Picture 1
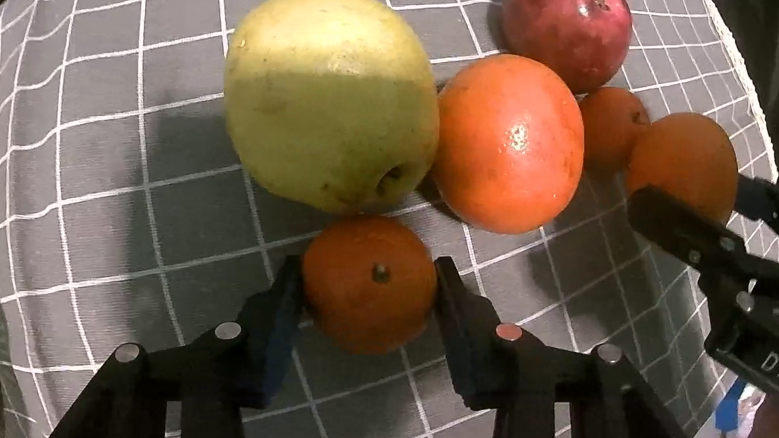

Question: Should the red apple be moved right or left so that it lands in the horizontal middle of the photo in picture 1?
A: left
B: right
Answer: A

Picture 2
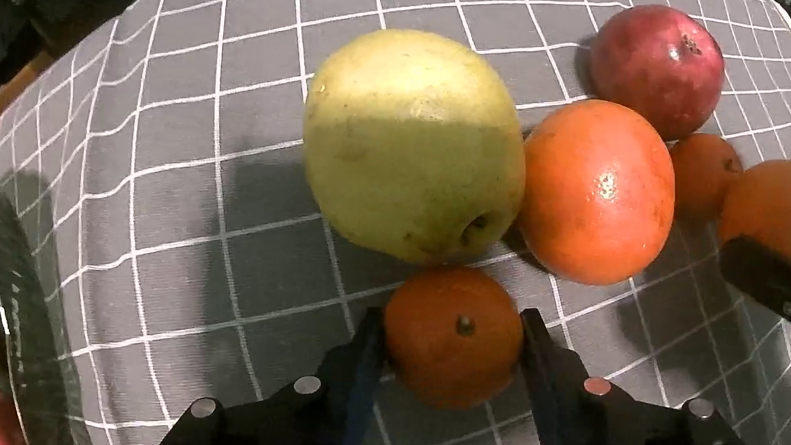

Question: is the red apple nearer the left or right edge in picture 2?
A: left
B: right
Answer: B

